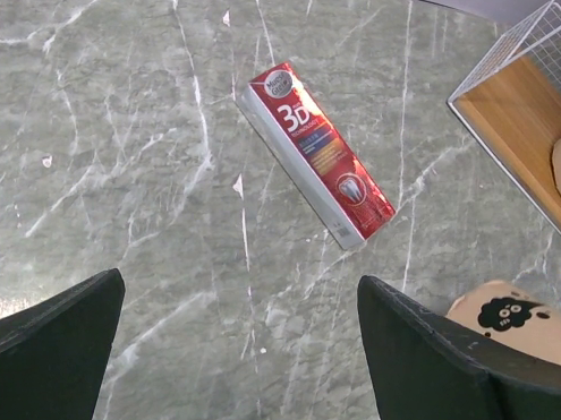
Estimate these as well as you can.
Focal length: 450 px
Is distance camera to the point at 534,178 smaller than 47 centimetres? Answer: Nope.
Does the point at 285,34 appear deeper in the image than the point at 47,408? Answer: Yep.
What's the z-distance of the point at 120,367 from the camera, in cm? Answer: 35.5 centimetres.
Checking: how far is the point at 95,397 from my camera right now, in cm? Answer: 12.4 centimetres.
